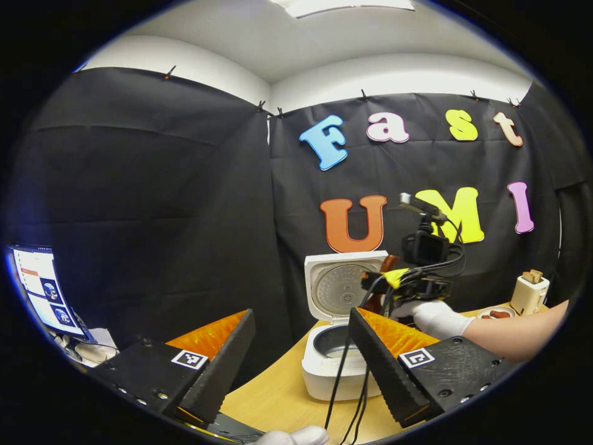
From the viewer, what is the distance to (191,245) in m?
0.649

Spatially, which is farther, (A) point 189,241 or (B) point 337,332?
(A) point 189,241

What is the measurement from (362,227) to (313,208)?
0.854 feet

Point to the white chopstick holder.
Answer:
(530, 293)

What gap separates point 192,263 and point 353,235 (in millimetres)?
688

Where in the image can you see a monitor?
(42, 290)

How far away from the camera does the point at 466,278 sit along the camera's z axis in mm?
611

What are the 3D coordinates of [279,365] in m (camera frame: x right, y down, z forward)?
(-0.054, 0.435, 0.398)

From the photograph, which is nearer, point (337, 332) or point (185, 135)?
point (337, 332)

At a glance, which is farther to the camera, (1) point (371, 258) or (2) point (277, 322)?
(2) point (277, 322)

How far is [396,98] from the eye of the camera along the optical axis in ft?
2.545

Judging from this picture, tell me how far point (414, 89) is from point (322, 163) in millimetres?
839

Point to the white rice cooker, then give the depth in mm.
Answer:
(329,370), 256 mm

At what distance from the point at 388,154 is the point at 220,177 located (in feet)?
2.540

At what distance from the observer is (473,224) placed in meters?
0.616

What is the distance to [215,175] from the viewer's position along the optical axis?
2.456 feet

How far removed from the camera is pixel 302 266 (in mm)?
941

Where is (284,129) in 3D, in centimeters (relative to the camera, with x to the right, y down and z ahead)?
(-7.8, -62.1, 104.4)

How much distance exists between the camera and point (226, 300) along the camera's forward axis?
2.367 feet

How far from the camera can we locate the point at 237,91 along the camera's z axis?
1.257m
